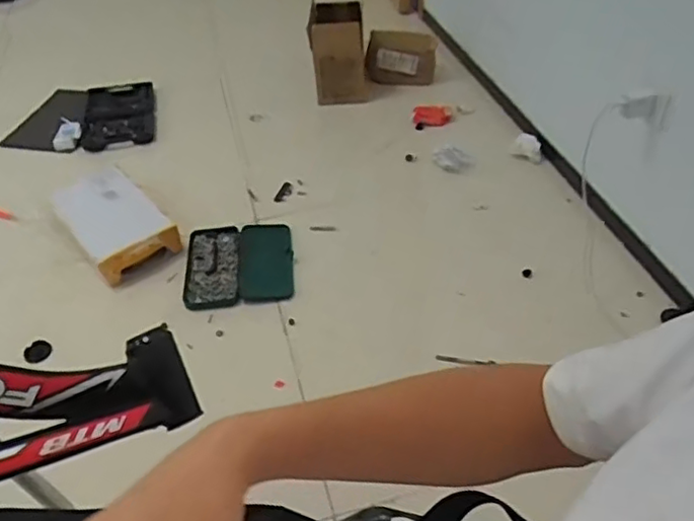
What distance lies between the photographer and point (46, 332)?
1.365 metres

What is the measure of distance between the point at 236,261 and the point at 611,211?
0.842 metres

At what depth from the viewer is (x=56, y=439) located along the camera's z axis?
69.7 cm

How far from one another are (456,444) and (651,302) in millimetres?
1103

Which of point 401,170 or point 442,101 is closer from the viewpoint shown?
point 401,170

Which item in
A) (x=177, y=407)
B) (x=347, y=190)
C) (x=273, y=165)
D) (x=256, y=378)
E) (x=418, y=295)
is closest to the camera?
(x=177, y=407)

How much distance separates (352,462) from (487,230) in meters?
1.259

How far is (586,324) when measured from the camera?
136.7cm

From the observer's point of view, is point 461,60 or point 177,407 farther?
point 461,60

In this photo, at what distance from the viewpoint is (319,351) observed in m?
1.371

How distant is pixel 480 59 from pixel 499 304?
821 mm

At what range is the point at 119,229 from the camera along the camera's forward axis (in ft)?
5.273

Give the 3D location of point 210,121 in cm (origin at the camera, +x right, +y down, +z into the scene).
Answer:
(-40.9, -41.6, 192.7)

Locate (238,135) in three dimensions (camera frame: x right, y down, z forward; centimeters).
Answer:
(-31.0, -35.8, 184.6)

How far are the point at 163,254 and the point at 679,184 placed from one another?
1.120 m

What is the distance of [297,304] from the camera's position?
1.410m

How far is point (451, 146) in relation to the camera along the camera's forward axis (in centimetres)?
175.0

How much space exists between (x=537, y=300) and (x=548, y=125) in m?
0.456

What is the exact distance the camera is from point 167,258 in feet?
4.887

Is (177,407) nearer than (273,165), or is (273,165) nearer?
(177,407)

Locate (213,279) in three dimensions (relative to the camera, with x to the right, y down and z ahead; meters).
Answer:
(-0.302, 0.042, 1.455)

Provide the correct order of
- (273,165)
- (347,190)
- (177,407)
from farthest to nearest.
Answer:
(273,165) > (347,190) > (177,407)

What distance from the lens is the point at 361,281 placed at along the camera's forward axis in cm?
148.6
